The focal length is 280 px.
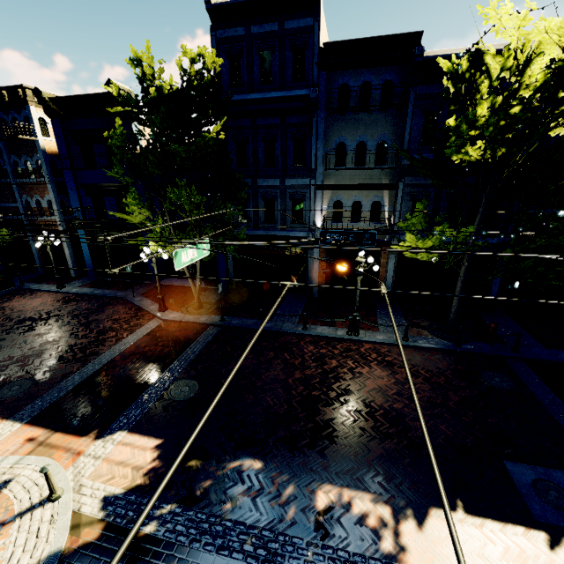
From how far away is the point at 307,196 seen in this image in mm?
15281

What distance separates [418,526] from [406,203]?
12.8 metres

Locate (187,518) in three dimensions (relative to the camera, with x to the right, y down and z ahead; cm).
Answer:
(-194, 484, 577)

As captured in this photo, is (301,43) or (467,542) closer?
(467,542)

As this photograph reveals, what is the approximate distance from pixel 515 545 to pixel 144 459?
26.3 feet

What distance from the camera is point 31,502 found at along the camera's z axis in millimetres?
6055

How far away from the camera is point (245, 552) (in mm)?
5223

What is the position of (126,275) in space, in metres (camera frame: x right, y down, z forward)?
(-10.76, -0.46, 19.52)

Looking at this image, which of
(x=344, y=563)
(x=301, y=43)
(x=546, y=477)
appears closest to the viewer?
(x=344, y=563)

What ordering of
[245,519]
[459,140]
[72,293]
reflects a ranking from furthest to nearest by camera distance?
1. [72,293]
2. [459,140]
3. [245,519]

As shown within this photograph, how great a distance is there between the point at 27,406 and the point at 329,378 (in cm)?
959

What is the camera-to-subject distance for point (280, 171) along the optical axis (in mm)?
15477

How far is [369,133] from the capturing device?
13.7 m

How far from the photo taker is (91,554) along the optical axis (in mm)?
5223

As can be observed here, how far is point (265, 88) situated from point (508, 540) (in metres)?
17.6

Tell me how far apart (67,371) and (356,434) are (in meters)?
10.3

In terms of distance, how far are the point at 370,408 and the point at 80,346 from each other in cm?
1176

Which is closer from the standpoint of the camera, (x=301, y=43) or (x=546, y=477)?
(x=546, y=477)

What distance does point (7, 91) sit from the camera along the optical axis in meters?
17.3

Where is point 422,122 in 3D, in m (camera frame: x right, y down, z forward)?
(6.42, -7.27, 12.88)

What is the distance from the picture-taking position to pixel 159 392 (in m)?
9.26

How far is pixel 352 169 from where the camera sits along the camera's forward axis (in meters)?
13.2

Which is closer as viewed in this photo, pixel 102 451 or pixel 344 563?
pixel 344 563
